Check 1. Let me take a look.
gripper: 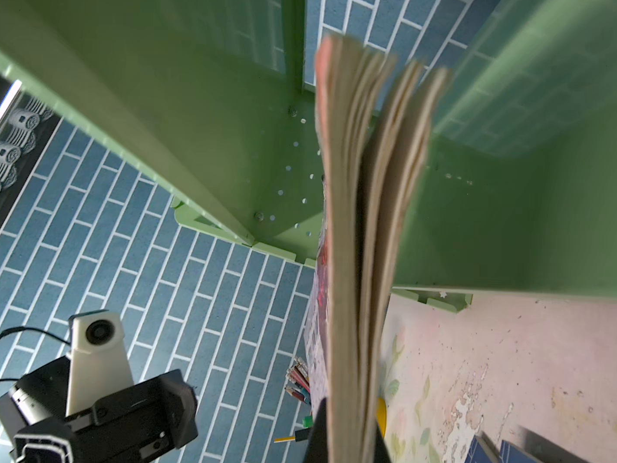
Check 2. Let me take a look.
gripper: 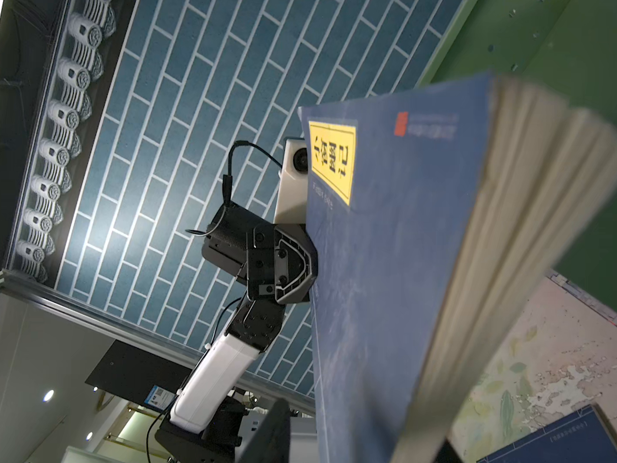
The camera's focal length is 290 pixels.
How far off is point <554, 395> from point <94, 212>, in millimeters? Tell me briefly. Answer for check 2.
Measured in 3D, the distance from point <94, 212> to point <554, 395> is 914 millimeters.
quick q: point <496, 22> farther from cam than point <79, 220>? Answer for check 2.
no
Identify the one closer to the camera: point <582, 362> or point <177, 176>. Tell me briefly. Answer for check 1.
Looking at point <582, 362> and point <177, 176>, the camera sits closer to point <177, 176>.
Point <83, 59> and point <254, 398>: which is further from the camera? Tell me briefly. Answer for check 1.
Of point <83, 59> and point <254, 398>, the more remote from the camera is point <254, 398>.
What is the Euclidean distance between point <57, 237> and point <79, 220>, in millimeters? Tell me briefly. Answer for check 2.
The distance from point <57, 237> to point <79, 220> is 69 millimeters.
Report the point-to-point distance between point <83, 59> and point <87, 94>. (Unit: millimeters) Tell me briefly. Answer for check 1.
The actual distance between point <83, 59> and point <87, 94> is close to 7 millimeters.
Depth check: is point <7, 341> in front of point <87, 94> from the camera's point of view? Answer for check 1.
no
